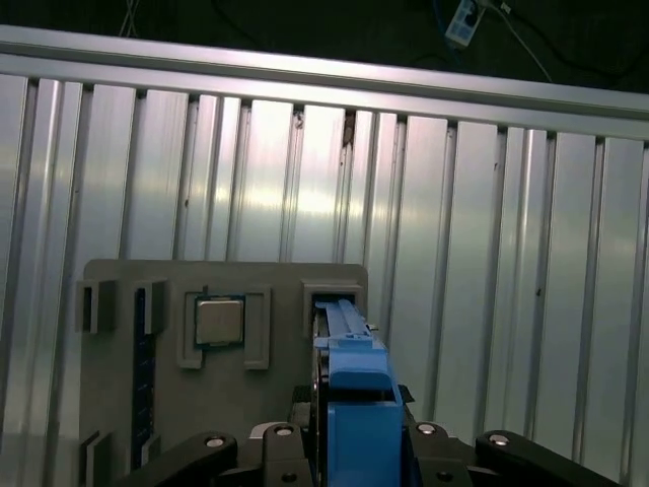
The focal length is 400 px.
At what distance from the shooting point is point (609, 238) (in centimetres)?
31.7

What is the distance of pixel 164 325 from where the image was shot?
11.27 inches

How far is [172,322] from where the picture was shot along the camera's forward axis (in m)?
0.29

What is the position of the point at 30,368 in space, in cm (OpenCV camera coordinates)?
(-21.6, 9.0, 29.5)

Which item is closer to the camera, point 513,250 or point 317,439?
point 317,439

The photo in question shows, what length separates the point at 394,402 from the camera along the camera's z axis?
119mm

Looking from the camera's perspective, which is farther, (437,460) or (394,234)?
(394,234)

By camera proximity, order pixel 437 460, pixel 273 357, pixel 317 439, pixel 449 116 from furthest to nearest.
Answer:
pixel 449 116 > pixel 273 357 > pixel 317 439 > pixel 437 460

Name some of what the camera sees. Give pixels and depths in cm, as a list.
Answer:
- processor chip (220, 321): 28.5 cm

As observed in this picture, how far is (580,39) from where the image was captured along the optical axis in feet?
3.93

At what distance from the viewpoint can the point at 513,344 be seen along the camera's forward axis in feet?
1.02

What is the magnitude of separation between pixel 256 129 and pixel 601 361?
0.33 metres

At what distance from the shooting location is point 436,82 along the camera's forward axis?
311 millimetres

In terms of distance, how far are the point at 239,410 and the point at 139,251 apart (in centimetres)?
14.0

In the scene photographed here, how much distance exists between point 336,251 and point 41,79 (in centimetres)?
25.7

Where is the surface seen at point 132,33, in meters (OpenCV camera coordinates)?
(-0.541, -0.610, 1.134)

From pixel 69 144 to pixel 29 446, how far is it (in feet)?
0.74

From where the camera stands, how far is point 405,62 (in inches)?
45.59
